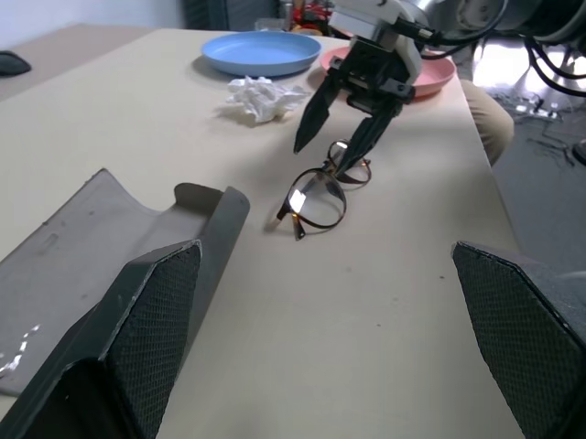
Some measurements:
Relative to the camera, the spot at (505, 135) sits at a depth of 99.3 centimetres.
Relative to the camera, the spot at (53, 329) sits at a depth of 20.8 centimetres.
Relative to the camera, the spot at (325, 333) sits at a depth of 20.4 centimetres.
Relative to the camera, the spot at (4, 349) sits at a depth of 19.9 centimetres.
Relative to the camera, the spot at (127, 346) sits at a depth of 6.1 centimetres.
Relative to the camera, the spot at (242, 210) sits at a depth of 25.3 centimetres.
